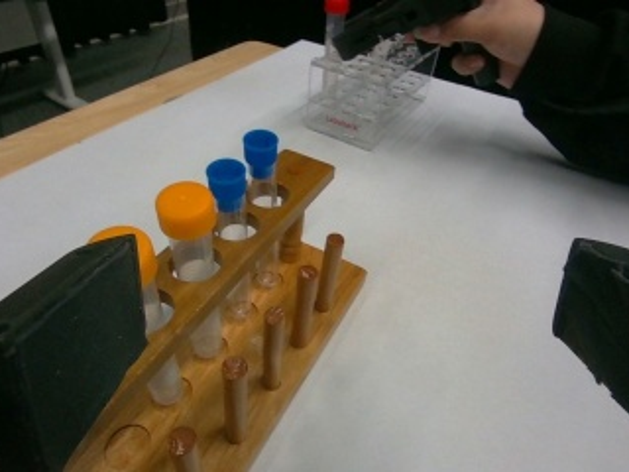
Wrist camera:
The blue cap at 227,170 is how far from the orange cap at 185,205 in inches? -> That's roughly 1.3 inches.
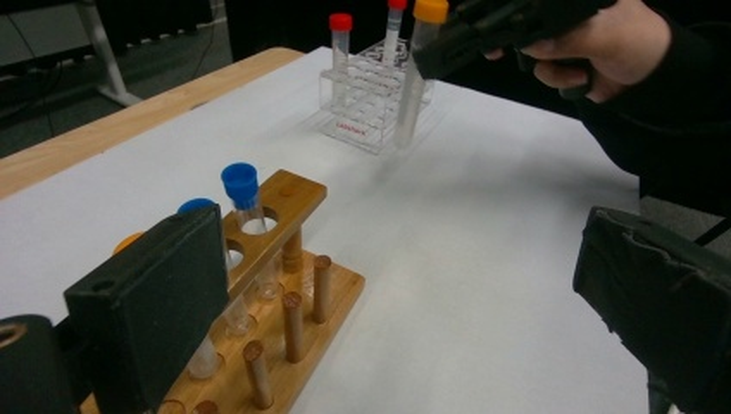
The red cap at 342,21 is how far from the blue cap at 240,173 in inches? -> That's roughly 9.7 inches.
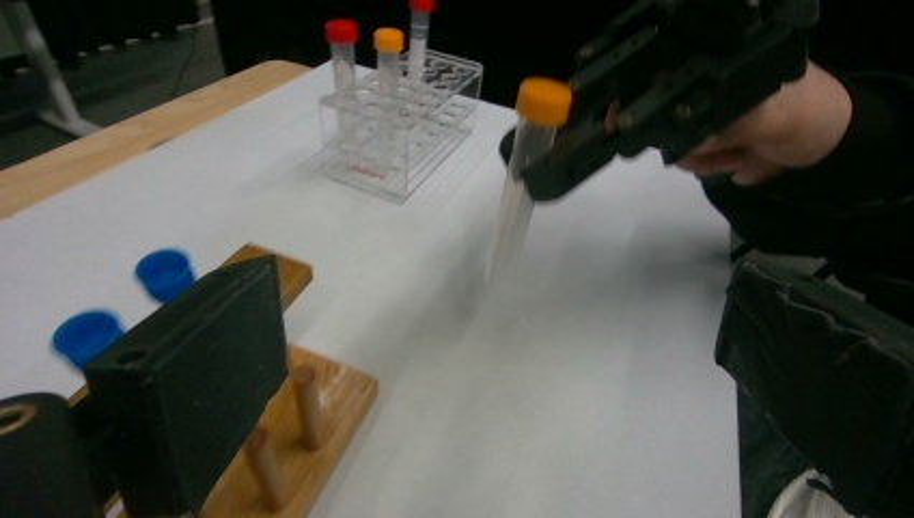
The orange cap at 544,96 is how far from the blue cap at 89,329 in inches? -> That's roughly 6.6 inches.
